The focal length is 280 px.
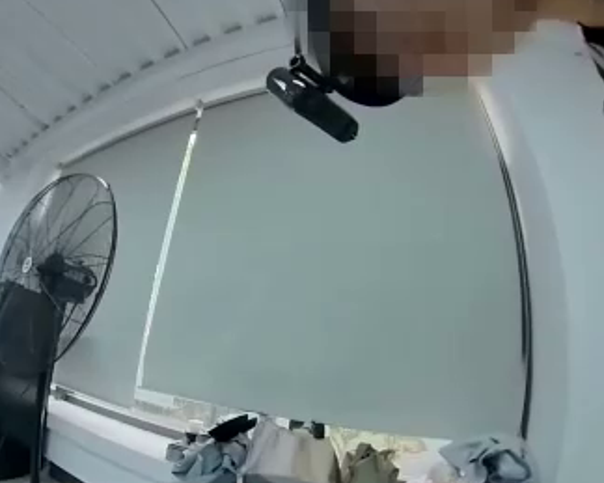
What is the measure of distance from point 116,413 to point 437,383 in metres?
1.710

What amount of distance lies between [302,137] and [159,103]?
4.011ft

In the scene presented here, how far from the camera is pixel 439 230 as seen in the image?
1.274 metres

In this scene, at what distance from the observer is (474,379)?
98.1 cm

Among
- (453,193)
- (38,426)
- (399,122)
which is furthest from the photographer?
(399,122)

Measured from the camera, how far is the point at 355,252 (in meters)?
1.289

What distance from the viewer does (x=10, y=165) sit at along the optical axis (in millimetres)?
2454

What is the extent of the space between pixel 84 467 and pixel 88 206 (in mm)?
1272

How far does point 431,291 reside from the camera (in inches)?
45.66

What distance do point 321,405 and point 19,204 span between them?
345.9 cm

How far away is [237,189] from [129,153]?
3.917 ft

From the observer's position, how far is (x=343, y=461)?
850mm

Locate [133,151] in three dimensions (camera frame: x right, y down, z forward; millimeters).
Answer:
(-1284, -794, 2051)

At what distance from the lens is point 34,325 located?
66.4 cm

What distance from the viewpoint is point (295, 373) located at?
3.564ft

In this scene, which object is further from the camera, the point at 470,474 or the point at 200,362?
the point at 200,362

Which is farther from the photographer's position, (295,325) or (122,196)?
(122,196)

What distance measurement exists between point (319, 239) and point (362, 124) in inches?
29.35

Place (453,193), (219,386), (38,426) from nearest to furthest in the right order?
(38,426), (219,386), (453,193)

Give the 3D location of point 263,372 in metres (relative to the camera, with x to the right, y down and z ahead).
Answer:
(-0.151, 0.555, 1.108)

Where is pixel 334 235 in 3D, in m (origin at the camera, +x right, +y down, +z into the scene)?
(0.149, -0.027, 1.343)

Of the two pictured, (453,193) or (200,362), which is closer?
(200,362)

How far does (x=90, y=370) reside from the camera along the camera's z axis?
127.2 centimetres
